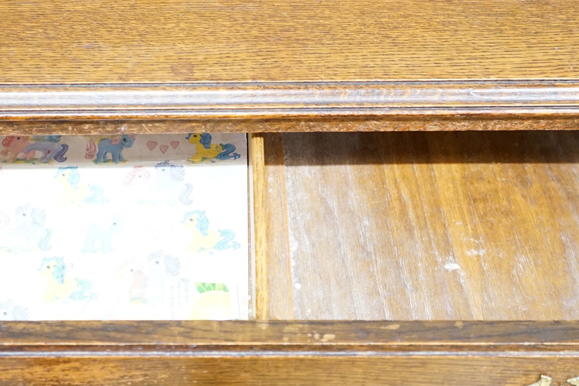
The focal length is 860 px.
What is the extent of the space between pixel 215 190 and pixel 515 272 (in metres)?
0.33

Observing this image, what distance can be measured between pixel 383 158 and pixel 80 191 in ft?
1.15

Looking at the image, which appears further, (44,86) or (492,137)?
(492,137)

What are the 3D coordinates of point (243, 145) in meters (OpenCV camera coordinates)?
(-0.05, -0.06, 1.00)

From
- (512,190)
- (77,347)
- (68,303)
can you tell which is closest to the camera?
(77,347)

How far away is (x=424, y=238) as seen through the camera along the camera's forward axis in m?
0.94

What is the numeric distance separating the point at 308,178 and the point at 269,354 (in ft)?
1.06

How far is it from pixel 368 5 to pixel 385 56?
0.25 feet

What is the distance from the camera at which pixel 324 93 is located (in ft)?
2.39

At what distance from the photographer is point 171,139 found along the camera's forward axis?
999 mm

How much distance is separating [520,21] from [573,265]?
28 centimetres

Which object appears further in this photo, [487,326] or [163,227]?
[163,227]

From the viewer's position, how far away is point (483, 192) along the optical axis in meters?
0.98

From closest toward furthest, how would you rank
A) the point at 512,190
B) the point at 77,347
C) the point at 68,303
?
the point at 77,347
the point at 68,303
the point at 512,190

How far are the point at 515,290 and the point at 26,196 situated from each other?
0.53 meters

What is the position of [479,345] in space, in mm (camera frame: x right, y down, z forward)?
(152, 122, 705)

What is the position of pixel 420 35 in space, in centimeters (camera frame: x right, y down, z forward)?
(12, -14, 78)

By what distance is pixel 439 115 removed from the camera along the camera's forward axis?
0.74m

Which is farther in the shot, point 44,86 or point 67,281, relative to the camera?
point 67,281

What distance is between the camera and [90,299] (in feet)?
2.78

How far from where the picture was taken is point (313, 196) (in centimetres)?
97

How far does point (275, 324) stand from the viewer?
70 centimetres

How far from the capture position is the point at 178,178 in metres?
0.95
